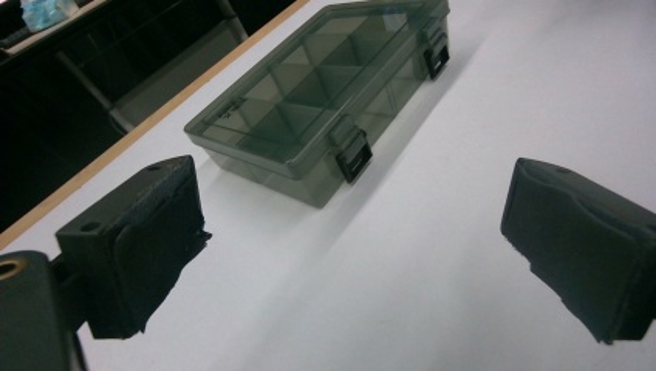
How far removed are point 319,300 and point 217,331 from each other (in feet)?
0.202

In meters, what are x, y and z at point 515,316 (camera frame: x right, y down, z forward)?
(0.079, 0.055, 0.139)

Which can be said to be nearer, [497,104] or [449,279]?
[449,279]

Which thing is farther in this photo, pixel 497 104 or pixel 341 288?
pixel 497 104

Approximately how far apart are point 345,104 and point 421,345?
13.7cm

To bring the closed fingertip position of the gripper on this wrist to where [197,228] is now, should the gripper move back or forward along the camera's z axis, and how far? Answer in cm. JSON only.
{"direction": "back", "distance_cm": 2.0}

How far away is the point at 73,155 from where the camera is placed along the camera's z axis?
53.91 inches

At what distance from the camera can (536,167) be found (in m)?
0.084

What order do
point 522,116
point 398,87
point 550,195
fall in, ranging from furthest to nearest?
point 398,87 → point 522,116 → point 550,195

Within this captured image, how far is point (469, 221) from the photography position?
0.176 metres

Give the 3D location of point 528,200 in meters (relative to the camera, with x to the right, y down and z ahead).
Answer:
(0.050, 0.004, 0.083)

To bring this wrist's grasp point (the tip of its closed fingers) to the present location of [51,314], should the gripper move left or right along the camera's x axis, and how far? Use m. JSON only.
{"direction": "left", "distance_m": 0.051}

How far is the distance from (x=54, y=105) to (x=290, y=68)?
5.317ft

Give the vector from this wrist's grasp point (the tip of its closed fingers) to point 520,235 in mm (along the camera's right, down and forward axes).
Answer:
(41, 11, -24)

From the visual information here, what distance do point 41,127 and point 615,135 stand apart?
170.2 centimetres

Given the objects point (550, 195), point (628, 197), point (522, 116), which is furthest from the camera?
point (522, 116)

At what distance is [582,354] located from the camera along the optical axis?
0.123 meters

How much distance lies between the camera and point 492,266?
0.156 m

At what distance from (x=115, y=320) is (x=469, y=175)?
0.183m

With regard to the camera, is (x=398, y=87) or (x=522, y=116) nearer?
(x=522, y=116)

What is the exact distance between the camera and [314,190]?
0.209 m

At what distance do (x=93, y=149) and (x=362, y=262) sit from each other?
5.612 feet

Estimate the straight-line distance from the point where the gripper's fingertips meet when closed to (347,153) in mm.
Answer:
97

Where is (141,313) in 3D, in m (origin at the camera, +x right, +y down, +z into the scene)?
(-0.039, 0.027, 0.070)

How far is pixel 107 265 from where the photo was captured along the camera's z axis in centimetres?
6.2

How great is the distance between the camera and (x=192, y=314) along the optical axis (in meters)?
0.200

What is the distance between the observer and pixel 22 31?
3.559 feet
